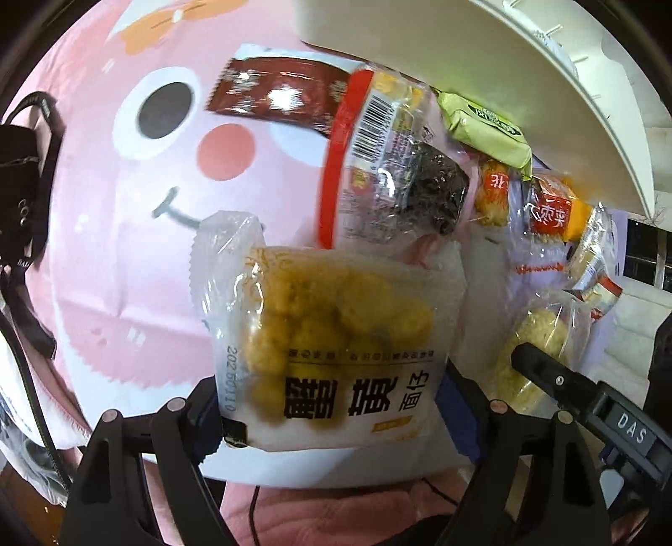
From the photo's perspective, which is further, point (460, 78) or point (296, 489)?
point (296, 489)

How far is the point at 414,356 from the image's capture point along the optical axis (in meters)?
0.079

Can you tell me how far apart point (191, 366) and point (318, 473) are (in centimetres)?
12.7

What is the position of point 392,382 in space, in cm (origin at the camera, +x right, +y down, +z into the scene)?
(1.9, 3.2, 7.8)

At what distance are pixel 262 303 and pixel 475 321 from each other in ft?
0.479

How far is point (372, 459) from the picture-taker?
0.167 metres

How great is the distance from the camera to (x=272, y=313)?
6.6 cm

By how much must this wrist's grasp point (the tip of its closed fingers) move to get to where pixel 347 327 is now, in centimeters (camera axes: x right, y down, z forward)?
(0.4, -2.3, -5.9)

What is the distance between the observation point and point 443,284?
0.081m

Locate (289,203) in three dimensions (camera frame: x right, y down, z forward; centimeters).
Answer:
(-2.2, -3.9, 11.9)

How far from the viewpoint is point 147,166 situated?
0.102m

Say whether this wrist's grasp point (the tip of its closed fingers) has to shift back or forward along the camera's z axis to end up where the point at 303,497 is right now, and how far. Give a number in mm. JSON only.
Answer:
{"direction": "forward", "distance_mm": 29}

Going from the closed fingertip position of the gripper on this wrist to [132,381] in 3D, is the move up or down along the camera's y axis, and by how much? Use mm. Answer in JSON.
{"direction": "down", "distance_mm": 31}

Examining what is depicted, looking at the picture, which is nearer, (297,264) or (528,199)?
(297,264)

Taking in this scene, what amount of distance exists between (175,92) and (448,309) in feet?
0.571

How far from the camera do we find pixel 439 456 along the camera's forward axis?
18.1 cm

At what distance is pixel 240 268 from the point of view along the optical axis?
0.214 ft

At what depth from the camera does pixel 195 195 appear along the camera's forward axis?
0.365 ft

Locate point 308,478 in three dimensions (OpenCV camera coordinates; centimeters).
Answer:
(-2.1, 15.3, 16.2)

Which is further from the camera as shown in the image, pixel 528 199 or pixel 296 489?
pixel 296 489

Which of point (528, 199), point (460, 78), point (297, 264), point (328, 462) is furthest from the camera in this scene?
point (328, 462)

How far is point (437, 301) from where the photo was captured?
0.264 feet

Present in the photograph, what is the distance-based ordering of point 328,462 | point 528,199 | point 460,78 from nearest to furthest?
1. point 460,78
2. point 528,199
3. point 328,462

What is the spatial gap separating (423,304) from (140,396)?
185mm

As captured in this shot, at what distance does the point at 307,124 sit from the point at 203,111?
0.058m

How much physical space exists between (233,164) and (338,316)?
94 mm

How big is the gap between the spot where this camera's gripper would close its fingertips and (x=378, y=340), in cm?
6.1
